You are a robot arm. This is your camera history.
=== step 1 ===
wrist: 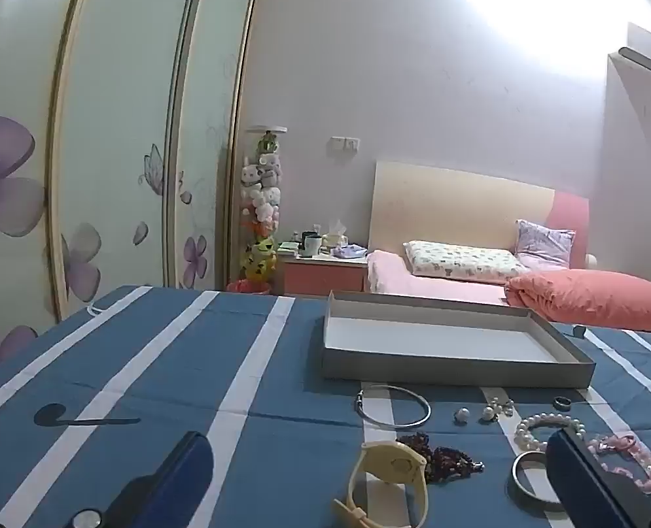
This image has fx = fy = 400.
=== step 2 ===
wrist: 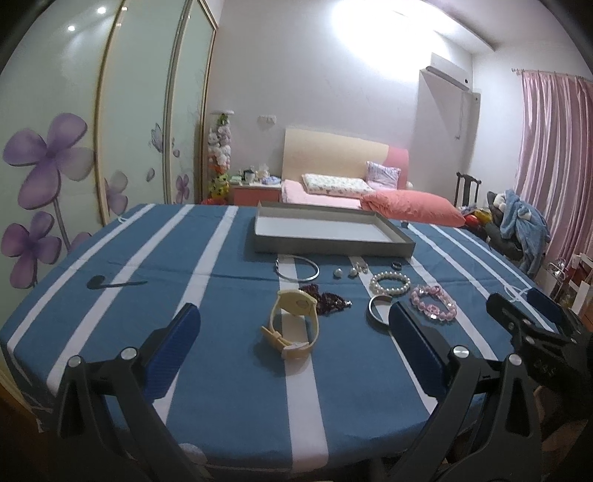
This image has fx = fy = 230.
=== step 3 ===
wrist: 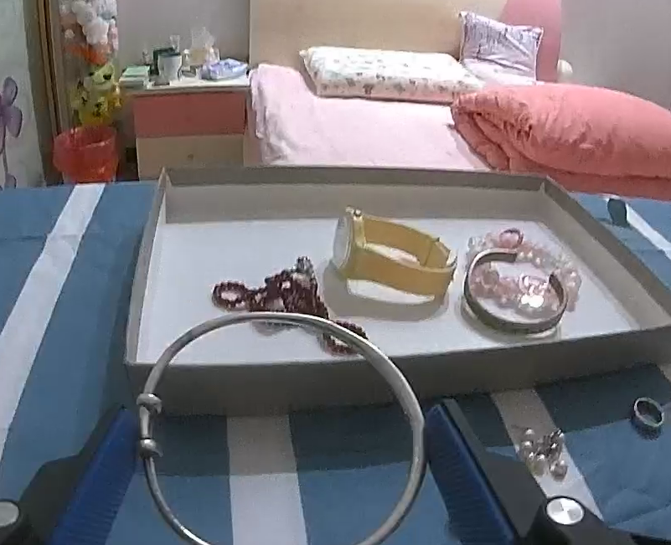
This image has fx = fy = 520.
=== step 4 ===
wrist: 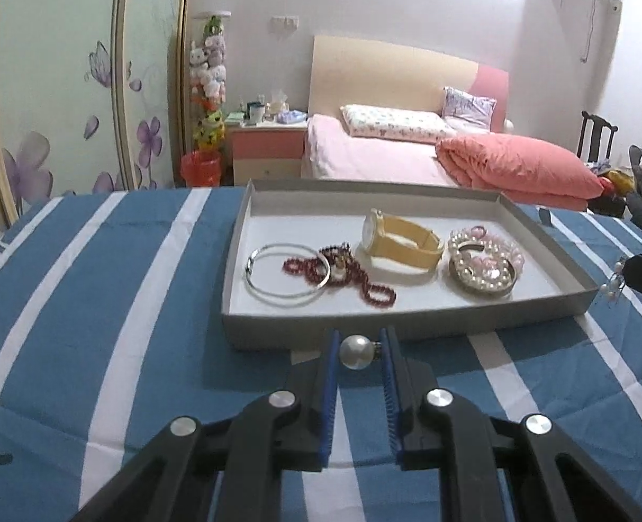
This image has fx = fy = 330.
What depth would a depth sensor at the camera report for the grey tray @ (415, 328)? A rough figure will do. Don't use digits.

twenty-one centimetres

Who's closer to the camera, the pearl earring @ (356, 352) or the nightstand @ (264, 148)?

the pearl earring

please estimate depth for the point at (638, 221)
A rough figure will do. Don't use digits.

one hundred thirty centimetres

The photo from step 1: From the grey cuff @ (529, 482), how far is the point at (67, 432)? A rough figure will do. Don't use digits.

thirty-nine centimetres

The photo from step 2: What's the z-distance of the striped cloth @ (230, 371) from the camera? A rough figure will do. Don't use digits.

nineteen centimetres

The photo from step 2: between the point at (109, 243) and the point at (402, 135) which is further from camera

the point at (402, 135)

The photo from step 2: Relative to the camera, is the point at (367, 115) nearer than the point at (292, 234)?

no

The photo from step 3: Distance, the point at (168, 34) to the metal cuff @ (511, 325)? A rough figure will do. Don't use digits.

two hundred twelve centimetres

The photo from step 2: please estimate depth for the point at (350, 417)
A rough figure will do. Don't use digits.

fifteen centimetres

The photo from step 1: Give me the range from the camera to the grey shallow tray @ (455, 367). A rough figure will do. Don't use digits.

forty centimetres

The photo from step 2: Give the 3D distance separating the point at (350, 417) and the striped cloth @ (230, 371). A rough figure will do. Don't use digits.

twelve centimetres

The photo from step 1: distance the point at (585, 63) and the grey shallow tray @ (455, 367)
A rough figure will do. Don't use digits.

two hundred ninety centimetres

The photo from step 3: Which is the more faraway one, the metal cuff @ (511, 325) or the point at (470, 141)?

the point at (470, 141)

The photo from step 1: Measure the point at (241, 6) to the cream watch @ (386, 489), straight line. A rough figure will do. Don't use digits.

two hundred fifty-eight centimetres

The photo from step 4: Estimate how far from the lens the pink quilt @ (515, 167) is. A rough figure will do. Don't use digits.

one hundred seven centimetres

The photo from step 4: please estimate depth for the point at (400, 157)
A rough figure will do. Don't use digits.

one hundred fifty centimetres

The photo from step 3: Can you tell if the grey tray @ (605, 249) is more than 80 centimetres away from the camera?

no

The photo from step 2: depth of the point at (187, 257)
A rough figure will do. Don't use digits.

thirty-six centimetres

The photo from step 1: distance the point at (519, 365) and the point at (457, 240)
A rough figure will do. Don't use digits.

two hundred ten centimetres

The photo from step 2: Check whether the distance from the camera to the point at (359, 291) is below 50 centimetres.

yes

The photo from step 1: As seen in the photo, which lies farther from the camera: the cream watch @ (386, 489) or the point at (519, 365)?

the point at (519, 365)

